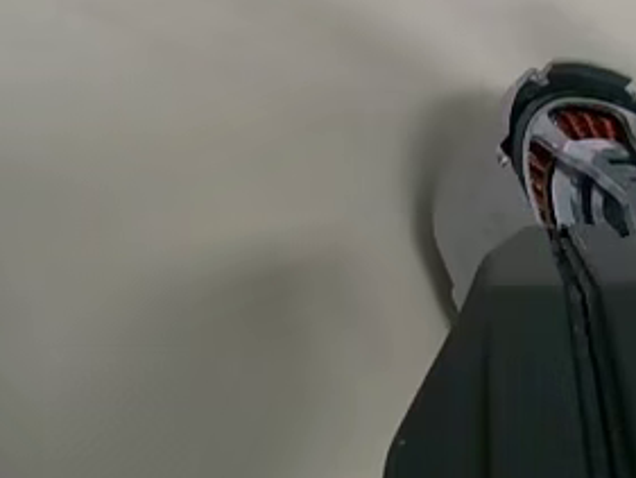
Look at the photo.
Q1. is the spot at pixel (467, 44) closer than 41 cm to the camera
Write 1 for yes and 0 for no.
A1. 1

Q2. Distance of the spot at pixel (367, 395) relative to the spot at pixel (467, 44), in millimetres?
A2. Approx. 110 mm

